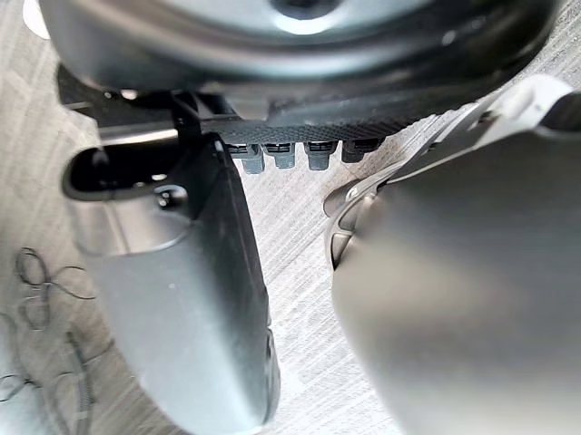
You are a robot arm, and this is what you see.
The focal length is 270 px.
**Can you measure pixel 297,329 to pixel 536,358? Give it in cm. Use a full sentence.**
In the real scene, pixel 297,329 and pixel 536,358 are separated by 68.0 cm, point to point.

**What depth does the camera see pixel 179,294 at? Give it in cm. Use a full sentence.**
In this image, the depth of pixel 179,294 is roughly 5.1 cm.

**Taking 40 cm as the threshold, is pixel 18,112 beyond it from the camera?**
Yes

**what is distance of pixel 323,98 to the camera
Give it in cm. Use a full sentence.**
The z-distance from the camera to pixel 323,98 is 5.4 cm.

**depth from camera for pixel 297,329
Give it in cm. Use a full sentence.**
Relative to the camera, pixel 297,329 sits at a depth of 72.9 cm.

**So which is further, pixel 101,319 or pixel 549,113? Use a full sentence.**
Of pixel 101,319 and pixel 549,113, the one sitting further away is pixel 101,319.

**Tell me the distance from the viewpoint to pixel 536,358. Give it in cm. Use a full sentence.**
Pixel 536,358 has a depth from the camera of 9.8 cm.

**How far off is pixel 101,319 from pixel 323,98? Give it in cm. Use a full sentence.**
Measured in 3D, the distance from pixel 323,98 to pixel 101,319 is 113.1 cm.

